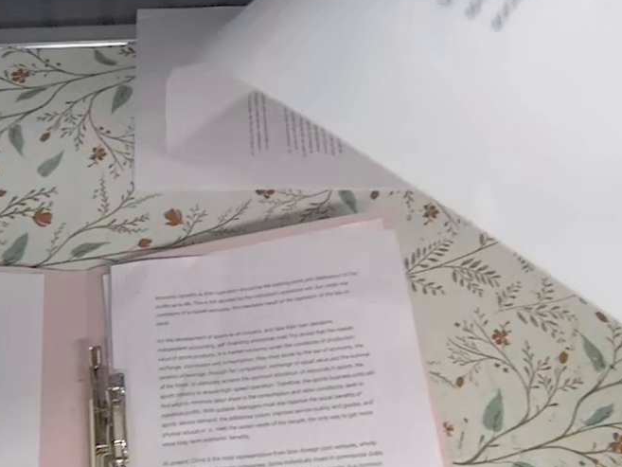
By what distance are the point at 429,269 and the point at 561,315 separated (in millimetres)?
105

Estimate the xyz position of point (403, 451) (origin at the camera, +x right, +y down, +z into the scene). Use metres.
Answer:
(0.064, 0.145, 0.451)

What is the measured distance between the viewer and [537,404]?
19.49 inches

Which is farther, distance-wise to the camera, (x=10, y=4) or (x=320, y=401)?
(x=10, y=4)

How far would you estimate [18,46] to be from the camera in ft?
1.93

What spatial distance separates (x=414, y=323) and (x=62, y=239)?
0.28 metres

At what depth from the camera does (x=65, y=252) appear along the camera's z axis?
1.587 feet

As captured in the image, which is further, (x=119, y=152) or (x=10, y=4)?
(x=10, y=4)

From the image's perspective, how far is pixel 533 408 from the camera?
0.49 metres

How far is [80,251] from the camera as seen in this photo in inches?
19.16

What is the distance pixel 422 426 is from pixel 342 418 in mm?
58

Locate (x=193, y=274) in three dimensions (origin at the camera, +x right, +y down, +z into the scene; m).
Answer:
(-0.092, 0.031, 0.491)

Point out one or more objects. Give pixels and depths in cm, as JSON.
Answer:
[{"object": "folder", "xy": [65, 380], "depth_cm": 41.9}]

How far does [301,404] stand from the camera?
1.485 feet

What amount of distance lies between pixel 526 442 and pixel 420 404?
0.08m

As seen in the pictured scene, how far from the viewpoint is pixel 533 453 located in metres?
0.47

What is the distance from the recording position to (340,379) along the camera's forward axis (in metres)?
0.47
